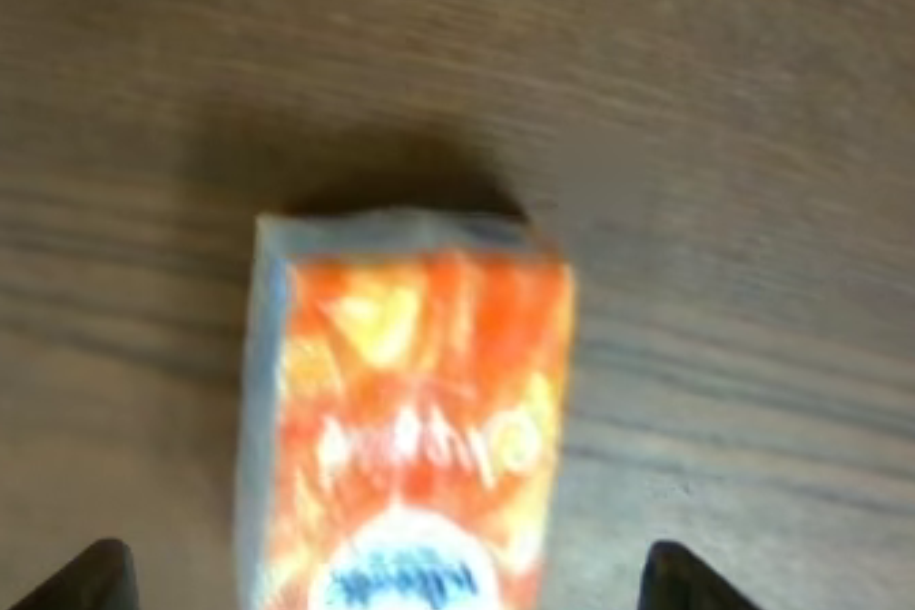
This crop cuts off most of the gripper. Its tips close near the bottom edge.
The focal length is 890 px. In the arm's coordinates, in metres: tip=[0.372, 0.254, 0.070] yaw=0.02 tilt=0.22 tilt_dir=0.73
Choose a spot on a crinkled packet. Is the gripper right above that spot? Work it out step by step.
Crinkled packet: at (412, 300)
Going straight down, the gripper lands at: (325, 403)
Offset right in the image ≈ 0.014 m
Offset up in the image ≈ 0.017 m
Image right, in the arm's axes = (cos(yaw), sin(yaw)) = (cos(0.02), sin(0.02)) = (1.000, 0.020)
Image up, in the arm's axes = (-sin(yaw), cos(yaw)) = (-0.020, 1.000)
Move = offset right · image right + offset up · image up = 0.014 · (1.000, 0.020) + 0.017 · (-0.020, 1.000) = (0.014, 0.017) m
Target = tip + move = (0.372, 0.254) + (0.014, 0.017) = (0.386, 0.271) m
Distance to move = √(0.014² + 0.017²) = 0.022 m
Lined up (within 0.02 m)? 0.022 ≥ 0.02, so no
